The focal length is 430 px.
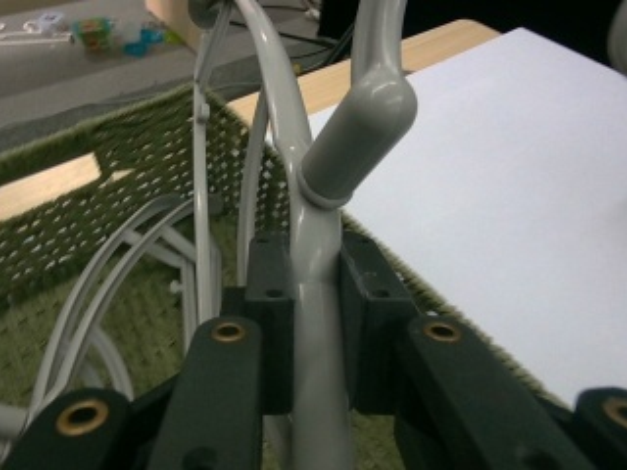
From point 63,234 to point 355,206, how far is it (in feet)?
0.817

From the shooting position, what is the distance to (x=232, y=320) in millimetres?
74

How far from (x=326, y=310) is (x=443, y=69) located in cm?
56.8

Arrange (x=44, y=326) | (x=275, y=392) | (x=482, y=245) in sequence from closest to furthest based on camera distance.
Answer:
(x=275, y=392) < (x=44, y=326) < (x=482, y=245)

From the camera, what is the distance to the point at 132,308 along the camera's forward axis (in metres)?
0.311

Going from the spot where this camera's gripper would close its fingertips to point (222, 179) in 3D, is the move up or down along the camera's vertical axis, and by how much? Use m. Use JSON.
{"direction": "up", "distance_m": 0.053}

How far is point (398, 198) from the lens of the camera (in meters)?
0.413

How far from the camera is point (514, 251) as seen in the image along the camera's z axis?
38.6cm

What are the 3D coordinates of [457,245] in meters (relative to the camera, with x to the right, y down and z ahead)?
(0.124, 0.009, 0.383)

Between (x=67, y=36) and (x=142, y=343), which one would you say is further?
(x=67, y=36)

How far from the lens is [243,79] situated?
5.377 ft

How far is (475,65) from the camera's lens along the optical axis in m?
0.597

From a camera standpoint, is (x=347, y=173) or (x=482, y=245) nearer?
(x=347, y=173)

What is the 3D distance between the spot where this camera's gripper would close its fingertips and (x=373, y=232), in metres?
0.274

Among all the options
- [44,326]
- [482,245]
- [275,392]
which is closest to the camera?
[275,392]

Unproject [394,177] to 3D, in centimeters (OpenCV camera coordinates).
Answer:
(8.0, -5.7, 43.1)

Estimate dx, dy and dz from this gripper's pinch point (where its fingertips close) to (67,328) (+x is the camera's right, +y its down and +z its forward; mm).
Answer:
(-143, 48, 121)

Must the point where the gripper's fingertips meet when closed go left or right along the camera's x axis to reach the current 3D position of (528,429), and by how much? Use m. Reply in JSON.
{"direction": "right", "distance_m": 0.026}

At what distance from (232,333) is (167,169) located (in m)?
0.293

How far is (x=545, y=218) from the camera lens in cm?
41.9

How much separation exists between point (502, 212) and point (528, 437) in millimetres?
398

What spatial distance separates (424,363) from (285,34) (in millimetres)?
1934

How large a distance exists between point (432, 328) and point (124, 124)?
0.277 m

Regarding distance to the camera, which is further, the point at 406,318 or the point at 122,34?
the point at 122,34

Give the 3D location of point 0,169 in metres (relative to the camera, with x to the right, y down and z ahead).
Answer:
(-0.194, -0.041, 0.244)

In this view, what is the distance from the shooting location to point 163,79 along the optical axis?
162.5 cm

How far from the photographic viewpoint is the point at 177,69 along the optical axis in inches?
66.17
